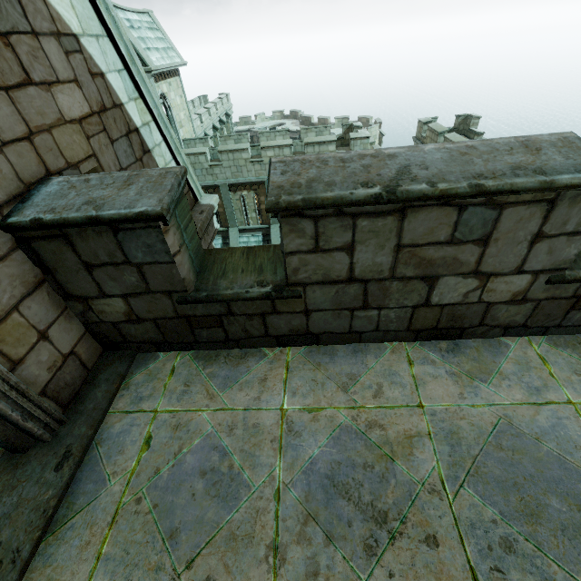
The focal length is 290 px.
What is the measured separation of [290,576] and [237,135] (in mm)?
23778

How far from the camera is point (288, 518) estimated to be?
1983mm

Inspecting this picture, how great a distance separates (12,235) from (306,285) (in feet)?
7.77

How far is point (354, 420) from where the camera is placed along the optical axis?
245 cm

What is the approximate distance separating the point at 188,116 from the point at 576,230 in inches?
1051

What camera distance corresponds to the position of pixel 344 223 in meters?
2.15

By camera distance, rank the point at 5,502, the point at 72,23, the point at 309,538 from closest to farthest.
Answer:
the point at 309,538 → the point at 5,502 → the point at 72,23

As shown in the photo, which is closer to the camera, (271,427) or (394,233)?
(394,233)

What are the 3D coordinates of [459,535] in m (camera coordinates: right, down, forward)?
(1.07, 1.55, 1.84)

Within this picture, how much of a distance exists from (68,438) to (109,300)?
3.99 feet

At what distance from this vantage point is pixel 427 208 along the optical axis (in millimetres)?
2080

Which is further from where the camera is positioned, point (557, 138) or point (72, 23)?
point (72, 23)

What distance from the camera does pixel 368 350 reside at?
2.97 metres

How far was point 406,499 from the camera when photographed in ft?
6.58

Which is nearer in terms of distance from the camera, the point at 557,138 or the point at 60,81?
the point at 557,138

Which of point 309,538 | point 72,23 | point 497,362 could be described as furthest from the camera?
point 72,23

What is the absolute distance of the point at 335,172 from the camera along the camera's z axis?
7.20 ft

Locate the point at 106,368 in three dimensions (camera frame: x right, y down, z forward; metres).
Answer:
(-1.92, 0.81, 3.03)

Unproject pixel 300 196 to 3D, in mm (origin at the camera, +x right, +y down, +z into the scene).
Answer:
(67, -660, 2041)

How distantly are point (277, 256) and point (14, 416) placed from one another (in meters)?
2.45

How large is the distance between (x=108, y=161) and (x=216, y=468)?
354 cm

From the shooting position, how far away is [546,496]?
1.95 meters

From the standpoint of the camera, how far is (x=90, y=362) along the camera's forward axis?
3.01m
